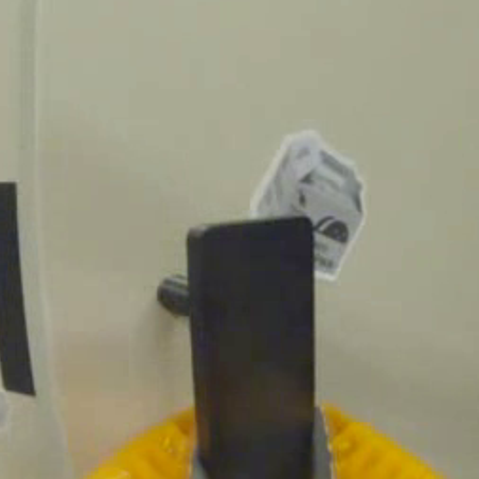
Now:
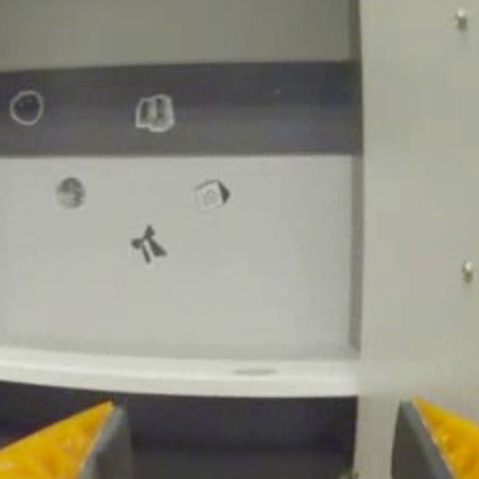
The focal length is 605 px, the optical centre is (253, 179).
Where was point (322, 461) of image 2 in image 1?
out of view
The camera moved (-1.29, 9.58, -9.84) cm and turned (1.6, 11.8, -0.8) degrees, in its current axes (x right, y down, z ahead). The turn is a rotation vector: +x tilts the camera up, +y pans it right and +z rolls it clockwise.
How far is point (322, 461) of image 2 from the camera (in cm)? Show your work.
In image 1: out of view, so can't triangulate
Depth by eye ≈ 67.4 cm
